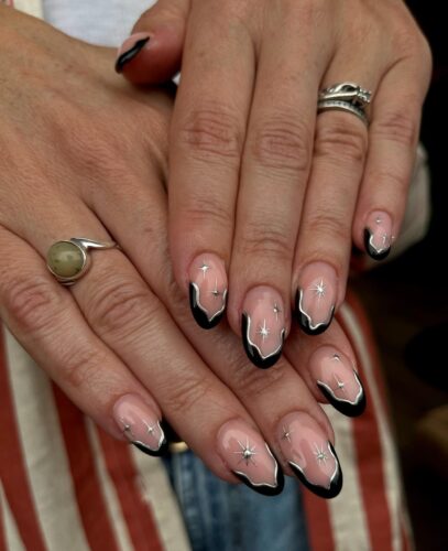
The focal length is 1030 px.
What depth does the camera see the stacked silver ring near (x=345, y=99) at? Its depth is about 34.5 cm.
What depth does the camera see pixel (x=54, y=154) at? Its depth is about 32.7 cm.
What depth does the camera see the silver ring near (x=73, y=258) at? Its depth is about 30.9 cm.
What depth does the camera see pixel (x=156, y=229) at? Its depth is about 32.2 cm.
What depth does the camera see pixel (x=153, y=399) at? Its depth is about 30.5 cm.
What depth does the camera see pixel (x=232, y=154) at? Its depth is about 32.5 cm.
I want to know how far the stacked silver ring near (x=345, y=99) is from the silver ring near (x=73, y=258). That's roughly 10.8 cm.
